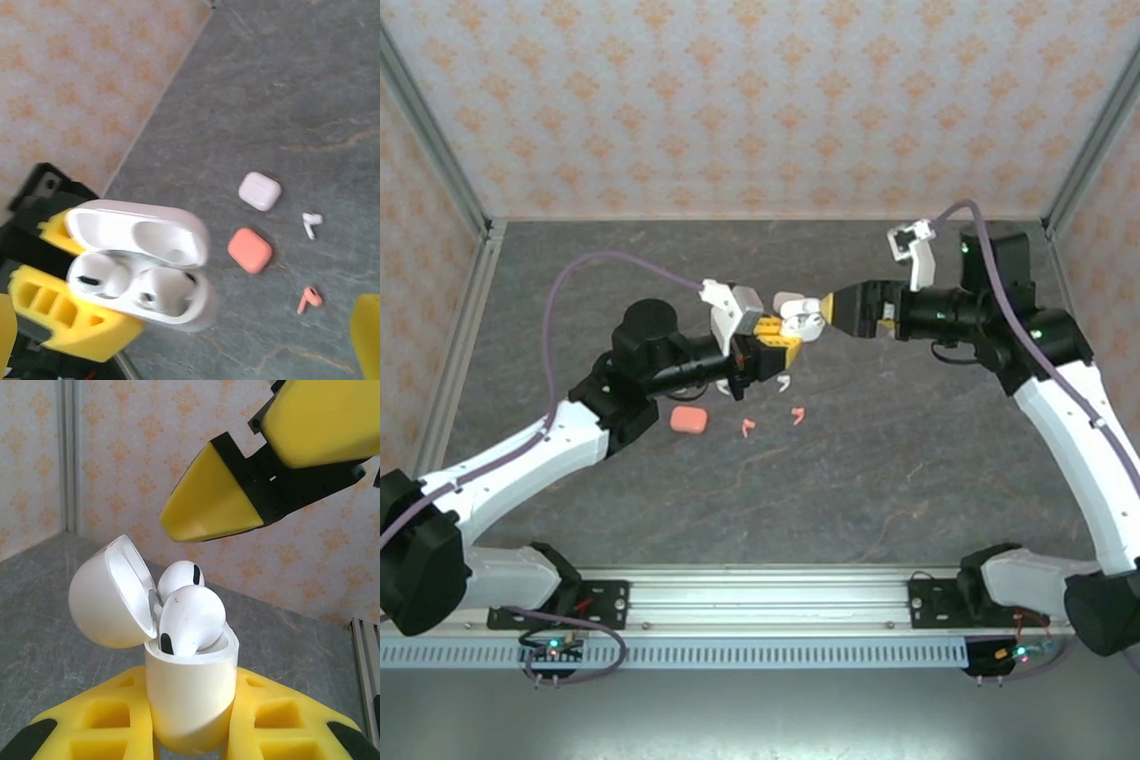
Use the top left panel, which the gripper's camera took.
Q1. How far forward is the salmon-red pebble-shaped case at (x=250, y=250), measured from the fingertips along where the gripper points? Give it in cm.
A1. approx. 30.2 centimeters

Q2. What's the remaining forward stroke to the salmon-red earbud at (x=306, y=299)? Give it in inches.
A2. approx. 8.9 inches

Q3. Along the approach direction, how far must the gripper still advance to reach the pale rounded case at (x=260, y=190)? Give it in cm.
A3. approx. 35.8 centimeters

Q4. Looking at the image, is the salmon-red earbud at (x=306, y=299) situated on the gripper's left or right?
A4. right

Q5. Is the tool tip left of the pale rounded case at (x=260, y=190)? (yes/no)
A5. yes

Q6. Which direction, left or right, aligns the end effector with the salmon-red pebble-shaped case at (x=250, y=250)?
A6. right

